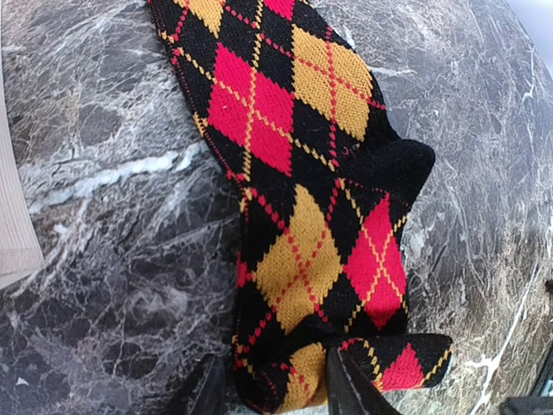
Q: i need the depth for point column 187, row 339
In cm, please. Tell me briefly.
A: Somewhere near 9.4 cm.
Q: How far away does point column 10, row 243 sit from the point where this was shot, in cm? Tell me briefly.
A: Its depth is about 6.1 cm.
Q: Depth estimate for point column 105, row 277, please. In cm, please. Tell me briefly.
A: Depth: 8.8 cm.
